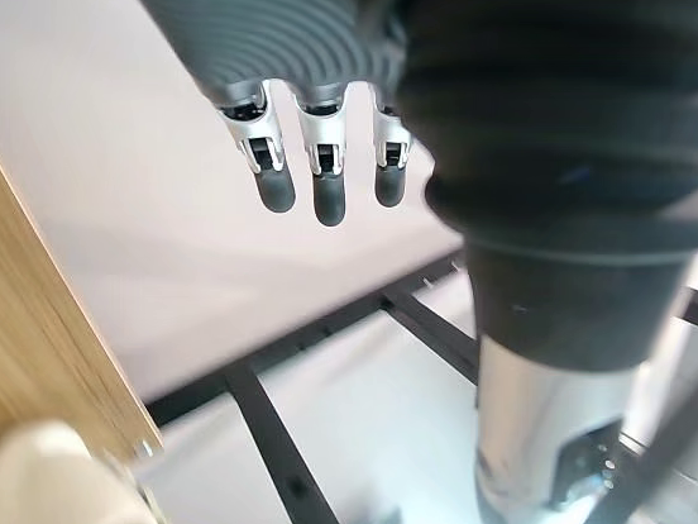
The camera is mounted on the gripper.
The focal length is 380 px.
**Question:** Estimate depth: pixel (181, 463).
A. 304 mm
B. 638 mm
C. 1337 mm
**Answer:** A. 304 mm

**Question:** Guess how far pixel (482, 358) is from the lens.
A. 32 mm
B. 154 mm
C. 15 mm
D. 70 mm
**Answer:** D. 70 mm

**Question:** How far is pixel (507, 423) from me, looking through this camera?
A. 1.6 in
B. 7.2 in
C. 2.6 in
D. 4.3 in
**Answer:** C. 2.6 in

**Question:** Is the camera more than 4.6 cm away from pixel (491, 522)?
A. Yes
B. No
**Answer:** A. Yes

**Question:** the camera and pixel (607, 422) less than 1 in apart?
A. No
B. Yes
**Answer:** A. No

